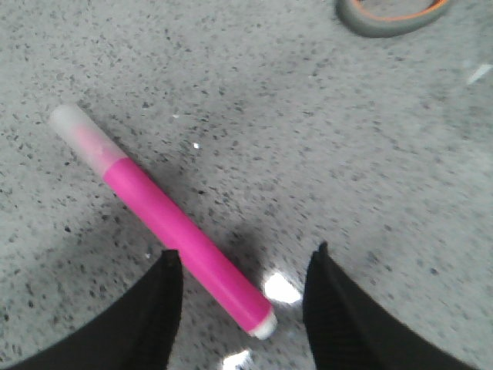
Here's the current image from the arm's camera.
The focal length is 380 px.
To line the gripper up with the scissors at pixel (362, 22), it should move 6.2 centimeters right and 7.3 centimeters up.
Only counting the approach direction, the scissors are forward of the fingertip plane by 11.4 centimeters.
